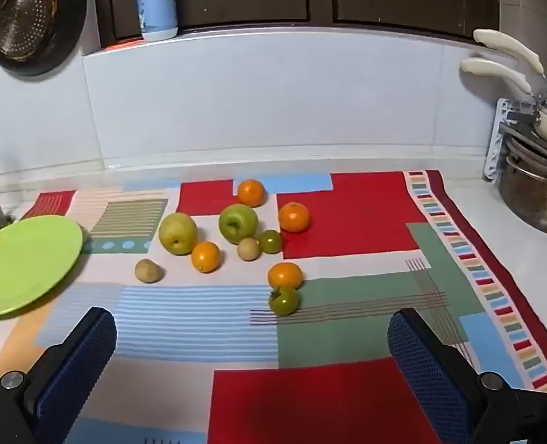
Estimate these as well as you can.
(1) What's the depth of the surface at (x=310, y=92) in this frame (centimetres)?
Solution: 48.5 centimetres
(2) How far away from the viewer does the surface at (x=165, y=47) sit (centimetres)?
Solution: 42.8 centimetres
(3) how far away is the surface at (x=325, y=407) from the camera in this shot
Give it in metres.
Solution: 0.232 metres
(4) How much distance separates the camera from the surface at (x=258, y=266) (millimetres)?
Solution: 380 millimetres
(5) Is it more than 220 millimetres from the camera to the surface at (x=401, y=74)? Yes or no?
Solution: yes
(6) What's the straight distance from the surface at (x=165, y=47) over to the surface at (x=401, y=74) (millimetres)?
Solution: 373 millimetres
